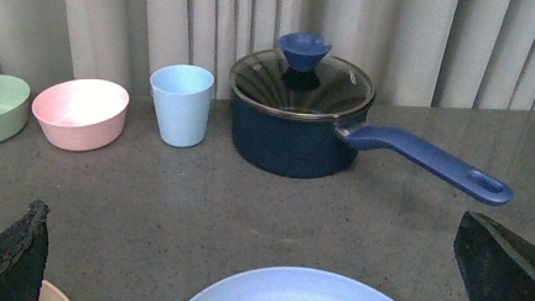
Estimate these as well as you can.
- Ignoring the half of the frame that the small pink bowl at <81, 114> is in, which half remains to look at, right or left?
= right
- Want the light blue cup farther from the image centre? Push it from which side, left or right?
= right
